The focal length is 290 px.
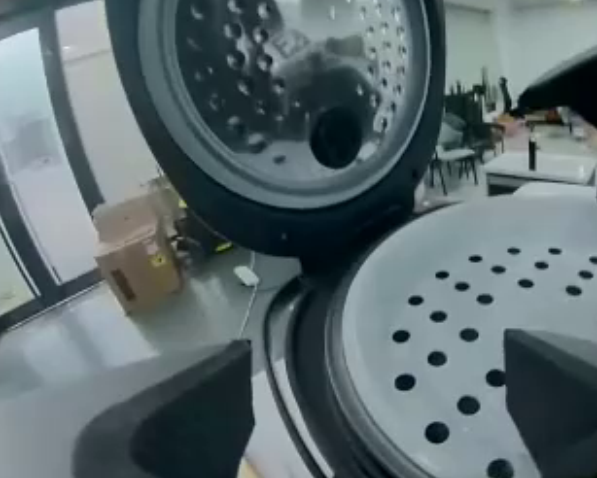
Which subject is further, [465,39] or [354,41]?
[465,39]

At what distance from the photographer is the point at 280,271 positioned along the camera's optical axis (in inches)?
83.45

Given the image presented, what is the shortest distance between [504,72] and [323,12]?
656.7 cm

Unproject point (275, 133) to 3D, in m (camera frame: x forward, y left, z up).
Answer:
(0.188, 0.017, 0.068)

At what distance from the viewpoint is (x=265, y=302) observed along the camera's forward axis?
1840 mm

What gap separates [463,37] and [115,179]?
203.99 inches

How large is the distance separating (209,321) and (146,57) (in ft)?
6.194

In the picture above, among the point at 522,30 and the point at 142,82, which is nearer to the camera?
the point at 142,82

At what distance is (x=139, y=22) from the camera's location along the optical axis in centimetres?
11.9

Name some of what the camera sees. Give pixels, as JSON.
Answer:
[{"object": "tray", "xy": [566, 309]}]

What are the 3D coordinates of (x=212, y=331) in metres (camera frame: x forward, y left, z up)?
(1.763, 0.507, -0.539)

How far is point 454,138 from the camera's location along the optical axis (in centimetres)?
300.0

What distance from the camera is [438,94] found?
0.762 feet

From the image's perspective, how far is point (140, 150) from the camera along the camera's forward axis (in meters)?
2.615

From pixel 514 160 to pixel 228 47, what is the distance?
1845mm

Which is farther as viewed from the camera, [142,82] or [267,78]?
[267,78]

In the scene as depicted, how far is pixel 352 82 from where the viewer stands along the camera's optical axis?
0.199 metres

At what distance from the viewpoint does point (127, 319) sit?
6.991ft
